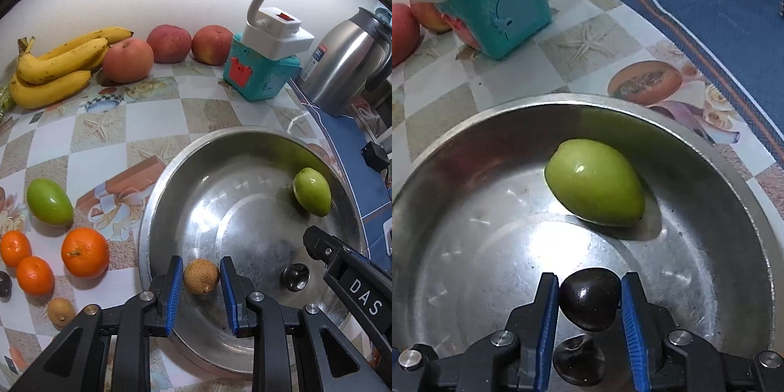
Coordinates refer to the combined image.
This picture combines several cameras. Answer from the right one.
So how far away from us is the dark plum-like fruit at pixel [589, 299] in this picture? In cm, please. 11.5 centimetres.
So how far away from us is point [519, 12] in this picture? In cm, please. 20.2 centimetres.
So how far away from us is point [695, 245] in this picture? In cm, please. 14.8 centimetres.
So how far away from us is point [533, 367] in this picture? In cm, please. 7.0 centimetres.
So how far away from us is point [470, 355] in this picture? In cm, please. 6.9 centimetres.
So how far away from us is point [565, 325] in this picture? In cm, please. 14.9 centimetres.
